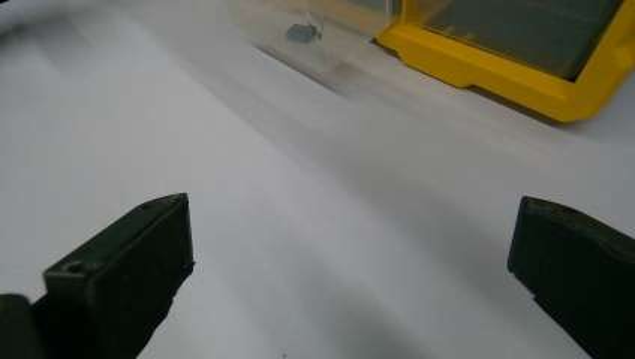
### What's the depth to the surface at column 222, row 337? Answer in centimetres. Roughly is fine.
About 15 centimetres

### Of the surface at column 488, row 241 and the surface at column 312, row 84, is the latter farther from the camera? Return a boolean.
True

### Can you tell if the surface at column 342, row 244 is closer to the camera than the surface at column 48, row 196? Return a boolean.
True

